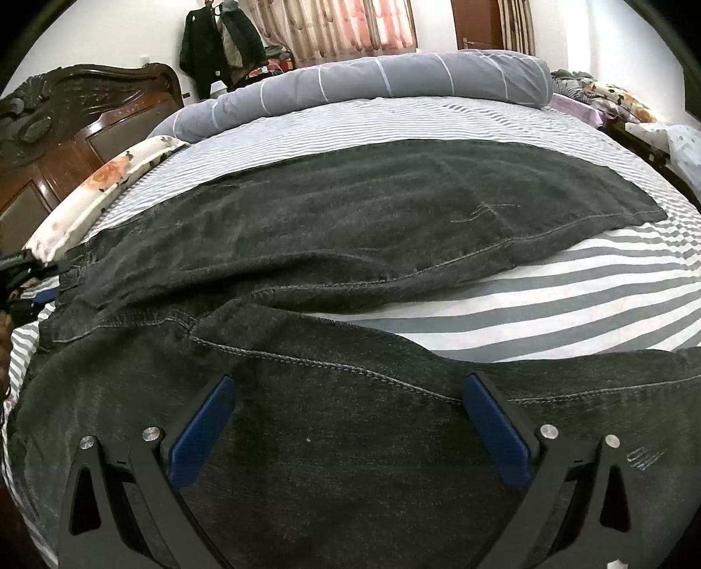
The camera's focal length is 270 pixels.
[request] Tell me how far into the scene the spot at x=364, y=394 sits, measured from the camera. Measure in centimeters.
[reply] Depth: 9.4 centimeters.
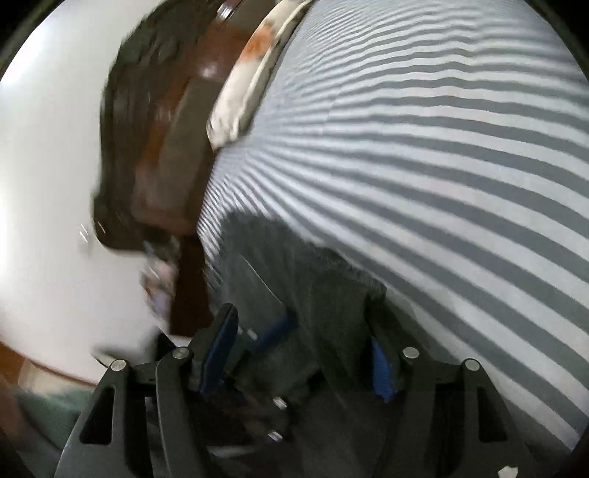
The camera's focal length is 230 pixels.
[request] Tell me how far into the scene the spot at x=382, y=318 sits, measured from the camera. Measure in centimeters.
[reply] Depth: 9.5 centimeters.
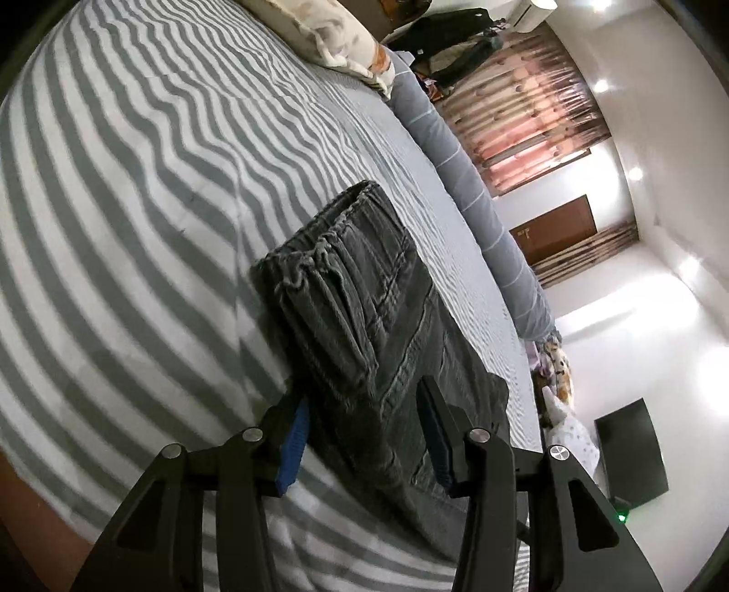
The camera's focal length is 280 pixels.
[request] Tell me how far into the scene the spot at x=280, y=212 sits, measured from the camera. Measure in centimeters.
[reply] Depth: 12.5 centimeters.
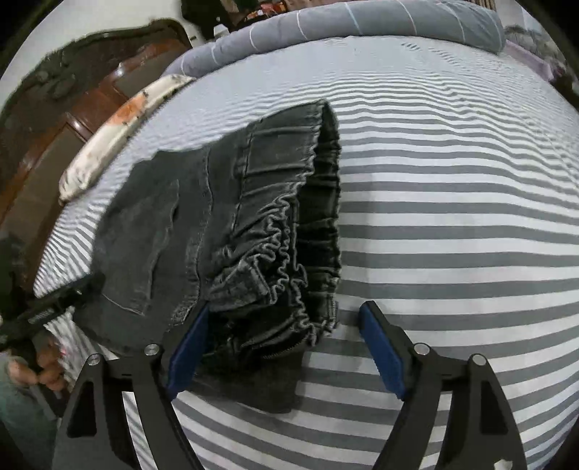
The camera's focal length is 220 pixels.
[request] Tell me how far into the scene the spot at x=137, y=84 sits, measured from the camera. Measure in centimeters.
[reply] Depth: 76.1 centimeters.
